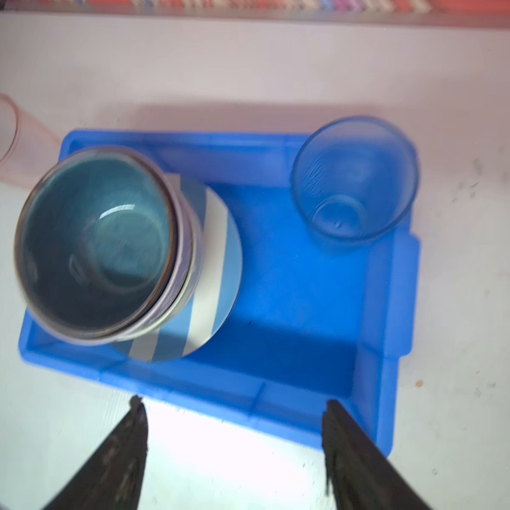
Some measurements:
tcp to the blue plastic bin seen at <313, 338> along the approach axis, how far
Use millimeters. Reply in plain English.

The axial distance from the jaws to the blue plastic bin seen at <313, 338> is 182 mm.

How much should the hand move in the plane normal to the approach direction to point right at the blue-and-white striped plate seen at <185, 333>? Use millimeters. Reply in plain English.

To line the gripper up with the blue-and-white striped plate seen at <185, 333> in its own frame, it should move 52 mm left and 128 mm down.

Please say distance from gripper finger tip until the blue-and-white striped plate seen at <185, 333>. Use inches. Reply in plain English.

Measured from the fingertips, the blue-and-white striped plate seen at <185, 333> is 9.0 in away.

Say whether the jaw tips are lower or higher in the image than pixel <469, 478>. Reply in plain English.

In the image, the jaw tips appear higher than pixel <469, 478>.

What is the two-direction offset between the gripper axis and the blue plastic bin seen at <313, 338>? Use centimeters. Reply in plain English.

The alignment correction needed for the blue plastic bin seen at <313, 338> in the gripper's own frame is 8.9 cm right and 13.6 cm down.

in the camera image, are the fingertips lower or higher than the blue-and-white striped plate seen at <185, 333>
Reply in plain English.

In the camera image, the fingertips appear lower than the blue-and-white striped plate seen at <185, 333>.

